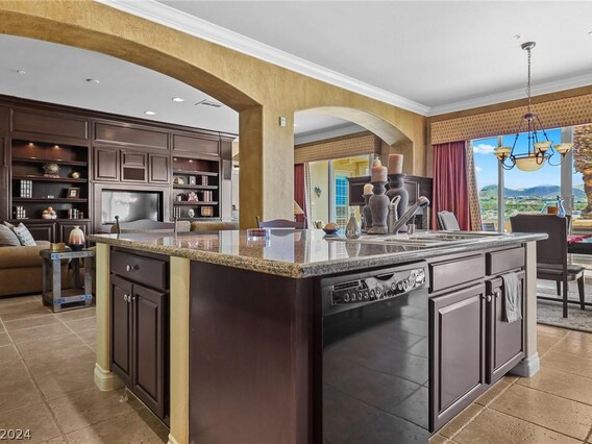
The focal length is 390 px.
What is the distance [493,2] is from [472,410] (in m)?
3.30

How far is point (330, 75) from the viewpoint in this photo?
5.02m

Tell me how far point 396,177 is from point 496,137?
4736mm

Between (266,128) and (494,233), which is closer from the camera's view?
(494,233)

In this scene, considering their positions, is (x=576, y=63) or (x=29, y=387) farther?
(x=576, y=63)

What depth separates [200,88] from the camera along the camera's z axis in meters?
4.26

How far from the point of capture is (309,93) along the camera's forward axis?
15.9ft

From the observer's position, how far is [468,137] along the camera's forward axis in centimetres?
618

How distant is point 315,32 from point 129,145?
16.1 feet

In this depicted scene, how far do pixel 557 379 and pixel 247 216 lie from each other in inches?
127

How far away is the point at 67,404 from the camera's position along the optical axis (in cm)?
206

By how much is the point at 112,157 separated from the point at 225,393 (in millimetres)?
7019

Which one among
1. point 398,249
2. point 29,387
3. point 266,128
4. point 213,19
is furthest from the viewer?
point 266,128

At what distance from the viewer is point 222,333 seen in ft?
4.32

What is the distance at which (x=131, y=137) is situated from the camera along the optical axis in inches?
296

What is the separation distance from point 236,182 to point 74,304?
678cm

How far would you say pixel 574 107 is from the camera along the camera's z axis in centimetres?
511

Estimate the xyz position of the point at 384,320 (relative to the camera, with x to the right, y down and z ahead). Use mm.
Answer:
(286, 319, 1249)

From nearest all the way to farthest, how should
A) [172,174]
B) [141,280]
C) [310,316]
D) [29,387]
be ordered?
[310,316], [141,280], [29,387], [172,174]

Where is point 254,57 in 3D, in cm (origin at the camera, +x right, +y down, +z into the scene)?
(-45, -181, 426)

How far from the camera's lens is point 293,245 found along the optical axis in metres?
1.60

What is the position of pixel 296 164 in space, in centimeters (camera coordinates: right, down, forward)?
(1, -141, 941)
